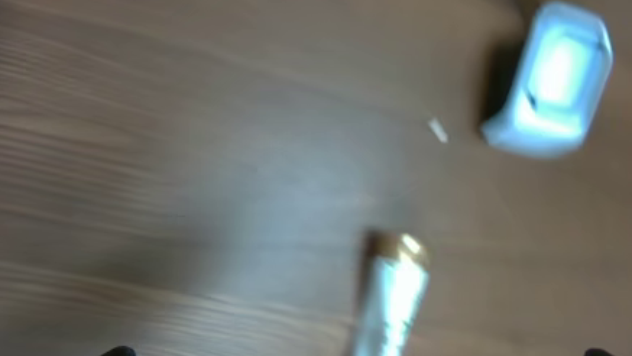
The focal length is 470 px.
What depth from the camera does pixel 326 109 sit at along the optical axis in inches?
18.53

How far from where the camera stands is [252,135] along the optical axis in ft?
1.475

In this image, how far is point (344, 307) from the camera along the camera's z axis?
17.91 inches

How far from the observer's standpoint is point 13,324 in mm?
385

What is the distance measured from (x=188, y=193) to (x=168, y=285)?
3.28 inches

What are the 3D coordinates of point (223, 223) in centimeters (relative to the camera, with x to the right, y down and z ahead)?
(-8.3, 4.2, 43.5)

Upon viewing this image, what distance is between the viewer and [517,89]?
457 millimetres

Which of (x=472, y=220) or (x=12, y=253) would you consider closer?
(x=12, y=253)

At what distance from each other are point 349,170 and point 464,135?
140mm

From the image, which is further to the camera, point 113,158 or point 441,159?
point 441,159

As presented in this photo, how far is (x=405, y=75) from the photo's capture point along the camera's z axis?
49.6cm

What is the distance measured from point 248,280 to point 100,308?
4.88 inches

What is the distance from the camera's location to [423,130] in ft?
1.624

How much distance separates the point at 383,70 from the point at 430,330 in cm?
27.6

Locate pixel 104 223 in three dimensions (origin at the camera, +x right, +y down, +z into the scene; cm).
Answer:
(-17.8, 3.9, 41.0)

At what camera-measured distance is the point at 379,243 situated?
47.1 cm

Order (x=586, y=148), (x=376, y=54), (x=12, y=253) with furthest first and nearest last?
1. (x=586, y=148)
2. (x=376, y=54)
3. (x=12, y=253)

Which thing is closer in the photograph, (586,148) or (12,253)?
(12,253)

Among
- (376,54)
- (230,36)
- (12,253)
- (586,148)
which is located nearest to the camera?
(12,253)

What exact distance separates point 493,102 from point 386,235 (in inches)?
7.82

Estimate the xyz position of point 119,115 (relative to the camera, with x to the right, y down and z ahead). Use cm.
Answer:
(-16.9, -5.4, 42.2)

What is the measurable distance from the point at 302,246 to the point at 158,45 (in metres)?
0.223

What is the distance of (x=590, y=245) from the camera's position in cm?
53.8
